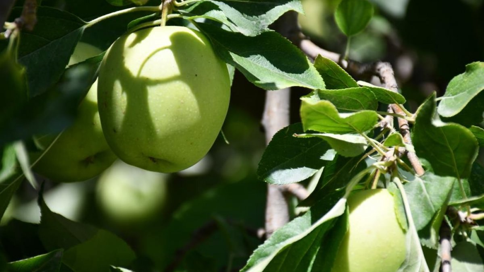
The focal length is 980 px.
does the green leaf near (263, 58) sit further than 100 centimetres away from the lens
No
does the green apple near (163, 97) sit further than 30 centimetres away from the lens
Yes
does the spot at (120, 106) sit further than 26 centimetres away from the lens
Yes
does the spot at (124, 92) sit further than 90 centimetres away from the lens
No
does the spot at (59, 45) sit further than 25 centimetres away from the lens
Yes
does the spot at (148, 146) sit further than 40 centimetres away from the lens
Yes
